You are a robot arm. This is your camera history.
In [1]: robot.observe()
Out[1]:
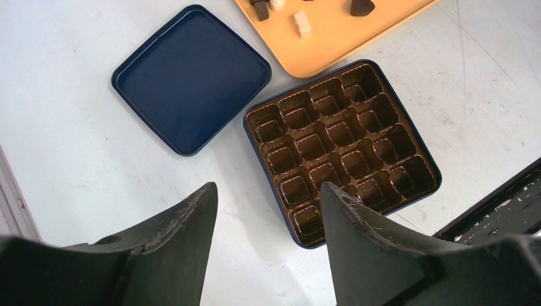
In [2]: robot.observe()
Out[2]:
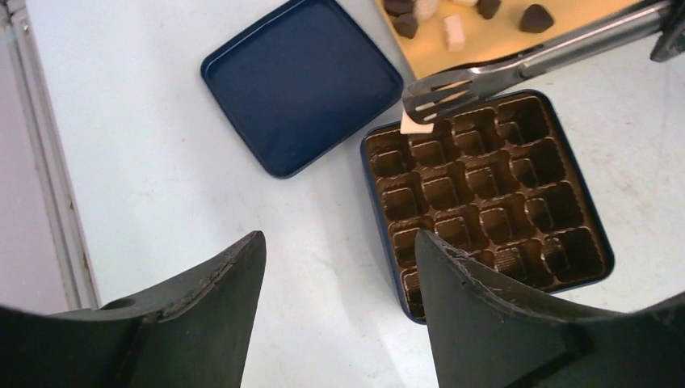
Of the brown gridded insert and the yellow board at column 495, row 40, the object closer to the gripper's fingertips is the brown gridded insert.
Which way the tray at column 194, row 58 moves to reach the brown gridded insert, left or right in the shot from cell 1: right.
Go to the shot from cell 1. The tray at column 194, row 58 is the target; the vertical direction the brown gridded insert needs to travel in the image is up.
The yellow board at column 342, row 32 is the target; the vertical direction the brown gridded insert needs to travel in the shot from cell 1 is up.
